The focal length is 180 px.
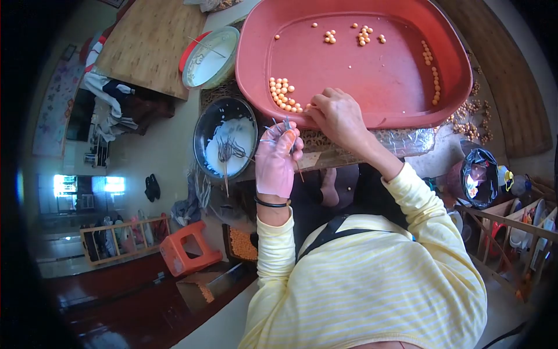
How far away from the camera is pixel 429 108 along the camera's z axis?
0.288m

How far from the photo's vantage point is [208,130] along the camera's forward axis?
1.451 feet

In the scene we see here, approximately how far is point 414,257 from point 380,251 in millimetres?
59

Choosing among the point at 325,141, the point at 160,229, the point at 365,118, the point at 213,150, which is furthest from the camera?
the point at 160,229

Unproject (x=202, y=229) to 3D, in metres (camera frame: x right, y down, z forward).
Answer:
(-0.622, 0.358, 1.024)

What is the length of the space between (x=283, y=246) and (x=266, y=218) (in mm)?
69

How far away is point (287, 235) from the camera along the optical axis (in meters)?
0.332

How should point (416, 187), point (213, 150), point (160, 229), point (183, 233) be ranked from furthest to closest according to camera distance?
point (160, 229)
point (183, 233)
point (213, 150)
point (416, 187)

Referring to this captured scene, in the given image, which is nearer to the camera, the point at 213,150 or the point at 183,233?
the point at 213,150

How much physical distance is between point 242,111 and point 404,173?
0.386 metres

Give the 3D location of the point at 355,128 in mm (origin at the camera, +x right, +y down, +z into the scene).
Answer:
(95, -76, 273)

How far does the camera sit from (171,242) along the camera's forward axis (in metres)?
0.792

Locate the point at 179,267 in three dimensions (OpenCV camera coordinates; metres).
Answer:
(-0.688, 0.543, 0.781)

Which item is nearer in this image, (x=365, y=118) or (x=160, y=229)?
(x=365, y=118)

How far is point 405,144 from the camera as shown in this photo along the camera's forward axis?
0.317 meters

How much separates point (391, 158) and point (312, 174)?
0.544m

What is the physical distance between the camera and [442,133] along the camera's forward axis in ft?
2.145

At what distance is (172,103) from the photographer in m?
1.150

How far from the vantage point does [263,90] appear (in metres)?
0.373

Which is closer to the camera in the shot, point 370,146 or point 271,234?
point 370,146

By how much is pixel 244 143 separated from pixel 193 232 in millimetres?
867

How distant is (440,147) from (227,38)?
3.276 ft

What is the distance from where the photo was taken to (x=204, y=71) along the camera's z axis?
0.421 metres
